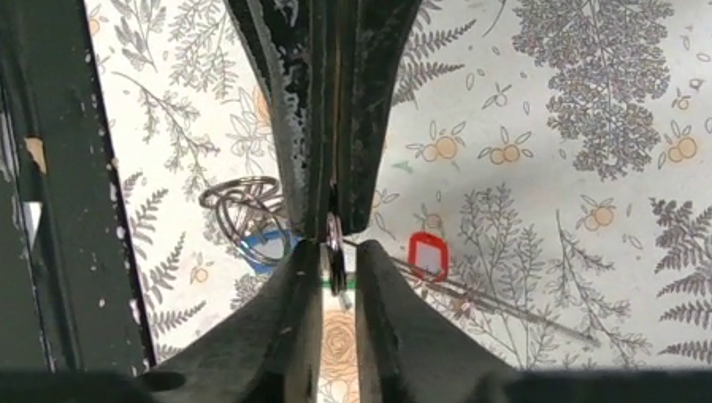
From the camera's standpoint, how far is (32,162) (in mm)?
424

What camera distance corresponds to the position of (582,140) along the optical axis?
38.9 cm

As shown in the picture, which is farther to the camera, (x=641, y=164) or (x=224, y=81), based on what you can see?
(x=224, y=81)

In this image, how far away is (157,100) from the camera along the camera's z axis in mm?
419

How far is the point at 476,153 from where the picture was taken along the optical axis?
395 millimetres

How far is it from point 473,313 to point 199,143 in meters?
0.190

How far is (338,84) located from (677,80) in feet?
1.071

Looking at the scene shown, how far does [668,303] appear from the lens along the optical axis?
1.236ft

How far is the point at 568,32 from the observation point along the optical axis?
0.395 metres

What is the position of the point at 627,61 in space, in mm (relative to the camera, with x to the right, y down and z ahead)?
(154, -80, 390)

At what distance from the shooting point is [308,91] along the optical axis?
0.391ft

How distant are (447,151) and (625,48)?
0.117m

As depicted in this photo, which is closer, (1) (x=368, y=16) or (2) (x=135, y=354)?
(1) (x=368, y=16)

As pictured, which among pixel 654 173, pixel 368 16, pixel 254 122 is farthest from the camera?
pixel 254 122

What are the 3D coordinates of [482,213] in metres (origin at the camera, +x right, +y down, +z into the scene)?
(0.072, 0.006, 0.392)

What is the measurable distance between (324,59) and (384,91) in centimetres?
1.2

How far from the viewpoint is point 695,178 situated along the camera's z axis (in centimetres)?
38.1

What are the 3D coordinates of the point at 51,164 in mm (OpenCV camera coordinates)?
(-190, -24, 423)

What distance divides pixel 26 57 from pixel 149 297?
176 millimetres

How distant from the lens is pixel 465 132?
15.64 inches

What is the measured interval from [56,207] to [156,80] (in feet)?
0.328

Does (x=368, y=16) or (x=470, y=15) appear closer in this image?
(x=368, y=16)

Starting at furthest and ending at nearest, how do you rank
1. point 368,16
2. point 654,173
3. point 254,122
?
point 254,122 > point 654,173 > point 368,16
